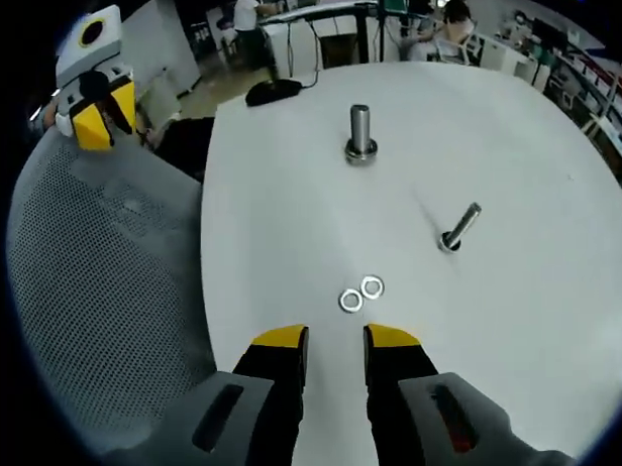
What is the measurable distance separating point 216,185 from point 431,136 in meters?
0.292

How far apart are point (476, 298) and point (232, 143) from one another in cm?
36.5

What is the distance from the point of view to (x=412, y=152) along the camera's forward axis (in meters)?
0.221

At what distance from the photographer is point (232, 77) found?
7.937 feet

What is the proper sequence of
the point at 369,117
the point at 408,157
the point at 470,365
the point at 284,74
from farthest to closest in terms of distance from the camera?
1. the point at 284,74
2. the point at 408,157
3. the point at 369,117
4. the point at 470,365

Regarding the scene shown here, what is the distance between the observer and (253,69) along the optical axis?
2.350 meters

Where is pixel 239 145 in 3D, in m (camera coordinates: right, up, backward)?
(-0.109, 0.131, -0.291)

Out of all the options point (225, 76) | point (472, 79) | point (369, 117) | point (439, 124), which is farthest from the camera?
point (225, 76)

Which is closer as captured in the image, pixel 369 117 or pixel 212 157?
pixel 369 117

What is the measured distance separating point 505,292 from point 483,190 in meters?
0.117

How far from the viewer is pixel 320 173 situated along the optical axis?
0.228 metres

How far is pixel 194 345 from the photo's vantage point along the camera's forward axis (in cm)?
17.3

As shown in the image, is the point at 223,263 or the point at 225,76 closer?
the point at 223,263

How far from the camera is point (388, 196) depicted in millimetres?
198

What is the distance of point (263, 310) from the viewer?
0.168m

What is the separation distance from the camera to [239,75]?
2.403 meters

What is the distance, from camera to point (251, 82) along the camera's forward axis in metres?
2.417

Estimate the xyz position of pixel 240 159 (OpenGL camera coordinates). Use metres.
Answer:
(-0.098, 0.100, -0.271)

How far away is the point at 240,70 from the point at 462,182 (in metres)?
3.406

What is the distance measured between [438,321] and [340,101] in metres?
0.340

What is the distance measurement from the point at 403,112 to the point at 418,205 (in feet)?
0.592

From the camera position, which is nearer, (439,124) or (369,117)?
(369,117)

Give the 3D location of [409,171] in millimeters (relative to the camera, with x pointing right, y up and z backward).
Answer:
(106, 67, -207)
